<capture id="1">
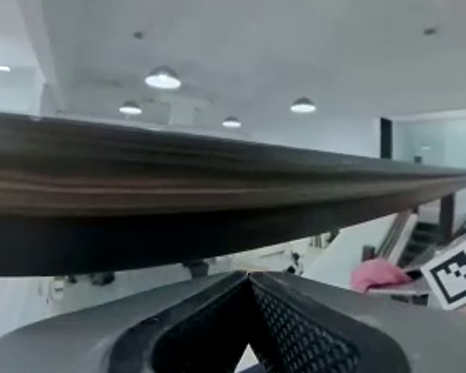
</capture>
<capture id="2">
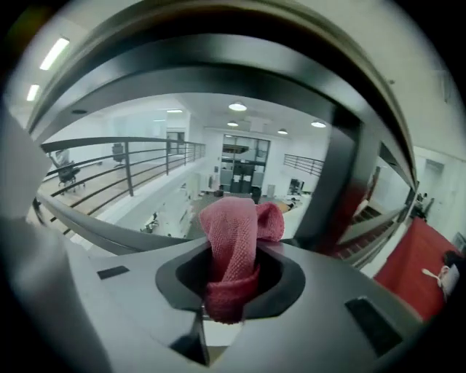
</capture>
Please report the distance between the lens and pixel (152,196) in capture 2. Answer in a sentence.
The depth is 5.5 feet.

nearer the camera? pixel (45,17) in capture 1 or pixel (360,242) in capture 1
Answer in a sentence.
Pixel (45,17) in capture 1 sits closer.

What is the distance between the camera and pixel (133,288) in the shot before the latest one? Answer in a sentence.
The camera is 23.3 feet from pixel (133,288) in the shot before the latest one.

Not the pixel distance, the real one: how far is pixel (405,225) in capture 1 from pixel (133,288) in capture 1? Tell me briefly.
Roughly 23.5 feet.

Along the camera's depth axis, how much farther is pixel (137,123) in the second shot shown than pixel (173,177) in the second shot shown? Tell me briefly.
By about 4.2 feet.

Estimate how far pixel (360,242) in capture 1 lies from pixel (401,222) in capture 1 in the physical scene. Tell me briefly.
Roughly 4.9 feet.

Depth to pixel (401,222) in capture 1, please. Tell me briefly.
Around 14.2 feet.

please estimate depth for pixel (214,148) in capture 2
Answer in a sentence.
I'd estimate 25.4 feet.

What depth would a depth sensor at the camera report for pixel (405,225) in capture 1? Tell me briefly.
Estimated at 14.4 feet.

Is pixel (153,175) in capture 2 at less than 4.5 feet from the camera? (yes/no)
no

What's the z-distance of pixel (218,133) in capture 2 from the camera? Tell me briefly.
Close to 24.3 feet.

